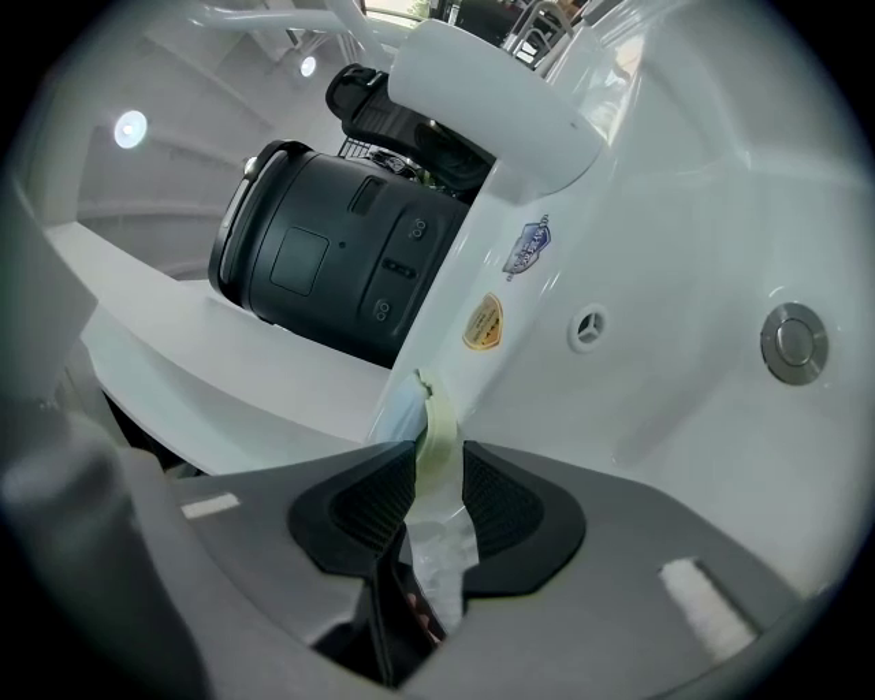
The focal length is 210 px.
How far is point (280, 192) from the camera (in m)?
0.383
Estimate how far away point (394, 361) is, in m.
0.546
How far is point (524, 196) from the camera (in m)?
0.123
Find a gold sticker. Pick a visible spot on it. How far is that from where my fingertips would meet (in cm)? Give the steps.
Where the fingertips would meet: at (426, 442), depth ≈ 10.7 cm
Gold sticker: at (483, 321), depth ≈ 13.4 cm
Ahead = object depth - fingertip depth = 13.4 - 10.7 = 2.7 cm
Right of the fingertips ≈ 3.6 cm
Down from the fingertips ≈ -6.8 cm
Distance = sqrt(ahead^2 + right^2 + down^2) = sqrt(2.7^2 + 3.6^2 + (-6.8)^2) = 8.2 cm
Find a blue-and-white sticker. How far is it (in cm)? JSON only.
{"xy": [529, 252], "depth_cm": 11.1}
